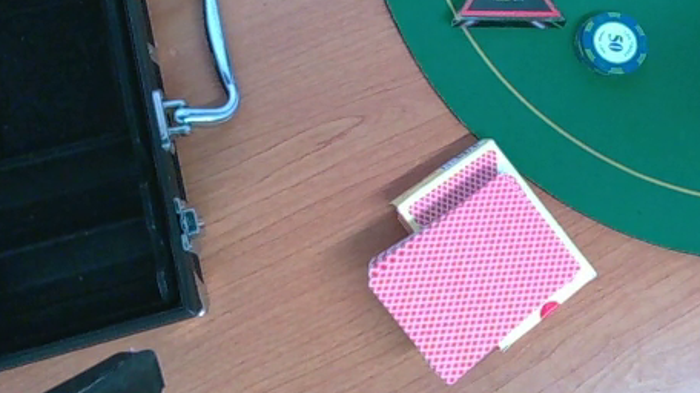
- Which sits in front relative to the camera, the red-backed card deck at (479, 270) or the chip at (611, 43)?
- It looks like the red-backed card deck is nearer.
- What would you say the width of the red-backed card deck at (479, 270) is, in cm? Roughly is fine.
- About 6 cm.
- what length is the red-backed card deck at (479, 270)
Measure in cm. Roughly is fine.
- I'd say 9 cm.
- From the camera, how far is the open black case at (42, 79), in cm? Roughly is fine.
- It's about 32 cm away.
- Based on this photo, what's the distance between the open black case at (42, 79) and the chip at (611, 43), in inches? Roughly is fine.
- The distance is about 13 in.
